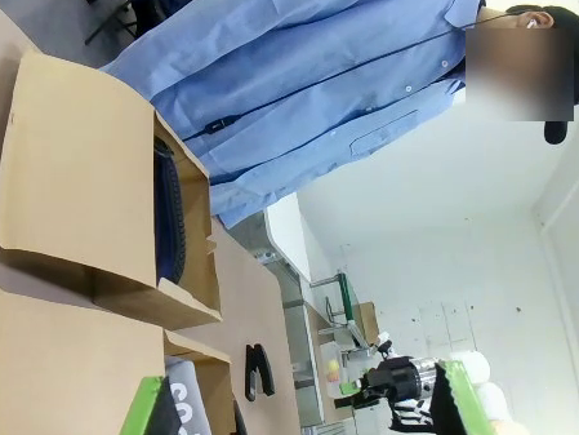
Find the distance between the point at (30, 238) and the camera.
1.1 ft
Looking at this photo, what's the depth of the point at (409, 173)?
12.0 ft
Guess how far the point at (312, 292) is from the lens.
7.5 ft
Of the point at (27, 66) and the point at (477, 254), which lies nearer to the camera?
the point at (27, 66)
Guess how far the point at (511, 226) is from the lens.
13.3 ft
Guess how far the point at (25, 267) is from the lens.
1.3 ft
If I drew a straight line from the point at (409, 173) to the point at (25, 267), how long would it be?
11.4 ft
